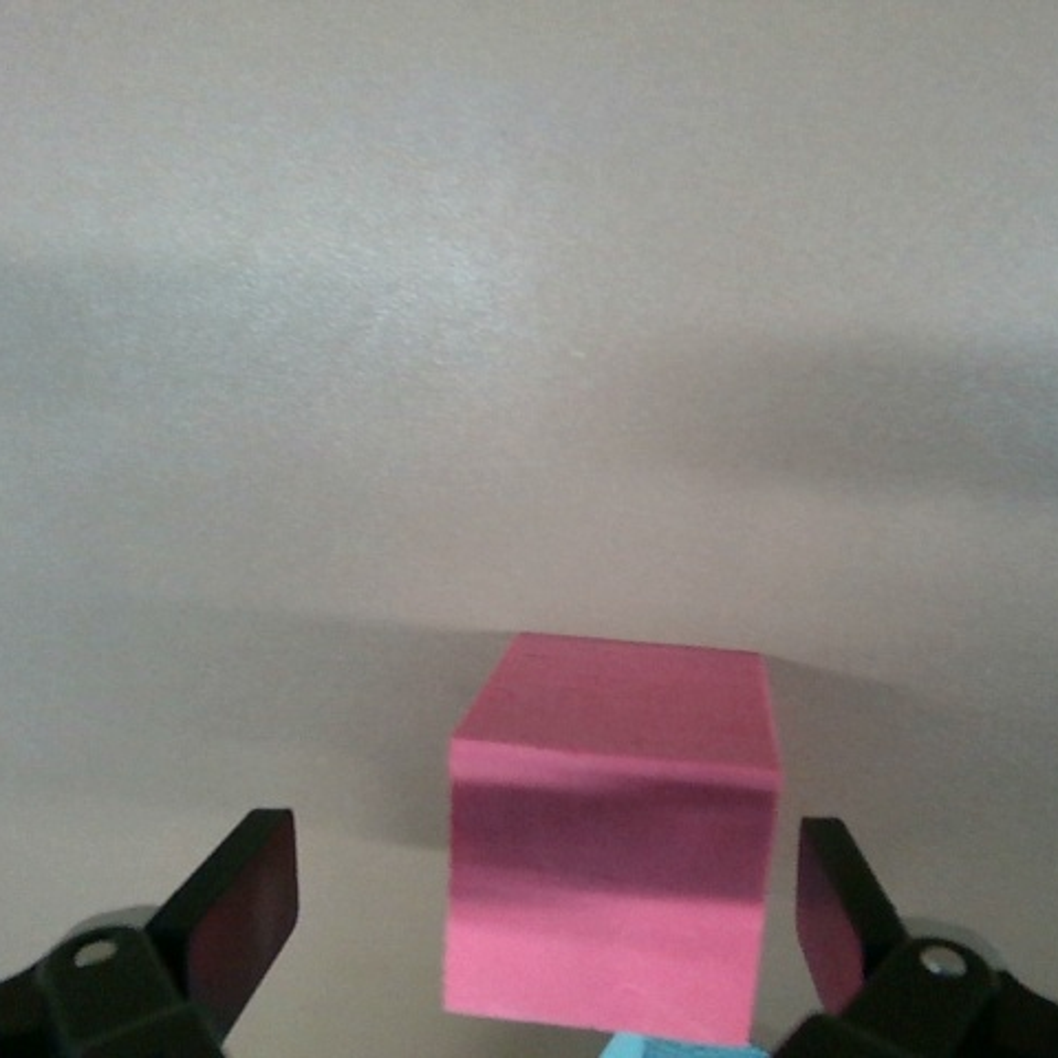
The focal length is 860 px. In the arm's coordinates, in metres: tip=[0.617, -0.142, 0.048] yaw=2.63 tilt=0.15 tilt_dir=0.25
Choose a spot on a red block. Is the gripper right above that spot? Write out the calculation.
Red block: pixel (616, 838)
Where the gripper would land: (548, 861)
Offset right in the image ≈ 0.014 m
Offset up in the image ≈ 0.010 m
Image right, in the arm's axes = (cos(yaw), sin(yaw)) = (cos(2.63), sin(2.63)) = (-0.872, 0.490)
Image up, in the arm's axes = (-sin(yaw), cos(yaw)) = (-0.490, -0.872)
Move = offset right × image right + offset up × image up = 0.014 × (-0.872, 0.490) + 0.010 × (-0.490, -0.872) = (-0.017, -0.002) m
Target = tip + move = (0.617, -0.142) + (-0.017, -0.002) = (0.600, -0.144) m
Distance to move = √((-0.017)² + (-0.002)²) = 0.017 m
Lined up (within 0.02 m)? 0.017 < 0.02, so yes
